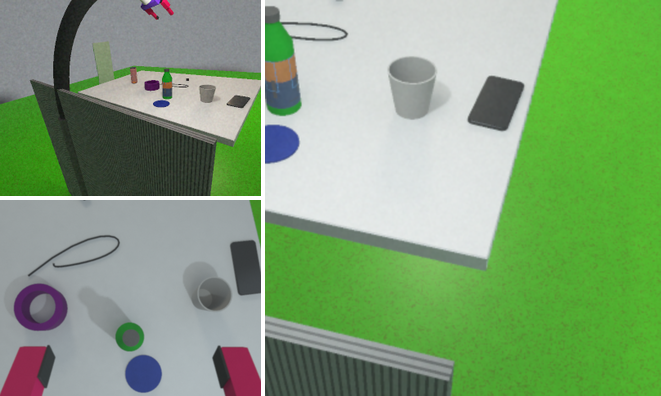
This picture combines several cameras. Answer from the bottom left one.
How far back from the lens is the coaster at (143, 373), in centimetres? 54.7 cm
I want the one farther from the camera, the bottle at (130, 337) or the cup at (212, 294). The cup
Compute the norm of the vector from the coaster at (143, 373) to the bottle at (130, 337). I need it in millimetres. 204 mm
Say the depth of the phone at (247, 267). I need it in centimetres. 59.3 cm
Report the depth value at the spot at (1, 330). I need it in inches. 21.7 in
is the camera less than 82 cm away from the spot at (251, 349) Yes
